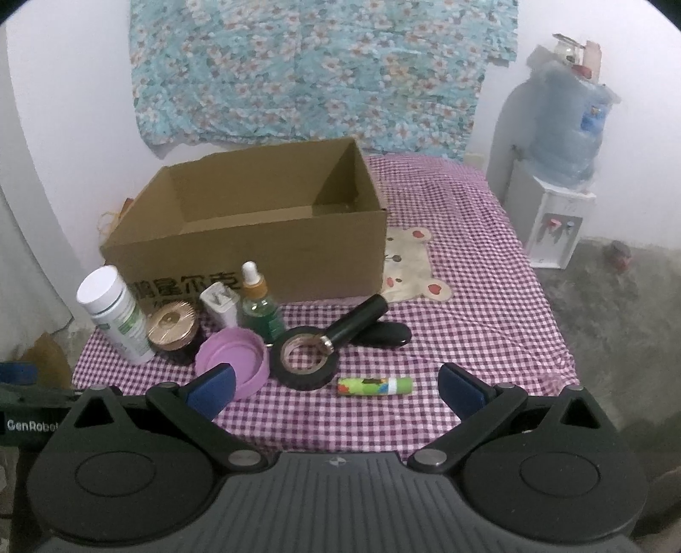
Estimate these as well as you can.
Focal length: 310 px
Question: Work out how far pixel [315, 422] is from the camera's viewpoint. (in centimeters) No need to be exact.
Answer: 27cm

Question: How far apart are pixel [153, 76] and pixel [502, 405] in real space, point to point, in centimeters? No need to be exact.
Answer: 125cm

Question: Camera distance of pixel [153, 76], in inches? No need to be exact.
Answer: 31in

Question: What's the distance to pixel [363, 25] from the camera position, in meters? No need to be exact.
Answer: 0.71m

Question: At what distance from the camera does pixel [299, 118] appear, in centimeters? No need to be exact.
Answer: 95cm

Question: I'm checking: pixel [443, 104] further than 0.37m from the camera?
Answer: Yes

